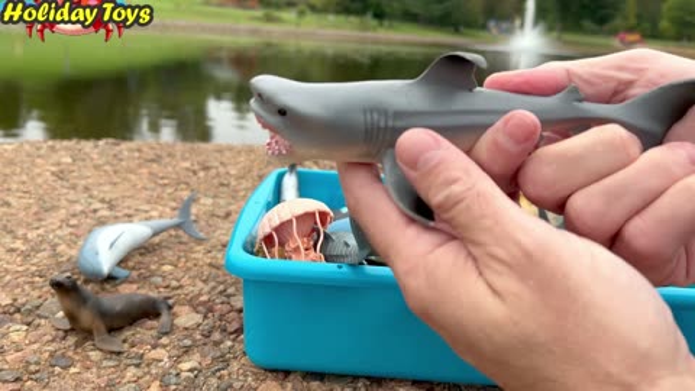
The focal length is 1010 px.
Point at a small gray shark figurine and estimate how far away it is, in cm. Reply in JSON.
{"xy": [126, 241], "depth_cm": 93.8}
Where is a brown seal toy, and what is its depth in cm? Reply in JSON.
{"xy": [104, 312], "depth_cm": 80.1}
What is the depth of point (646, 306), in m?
0.486
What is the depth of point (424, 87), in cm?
54.6
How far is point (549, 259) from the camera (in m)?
0.489
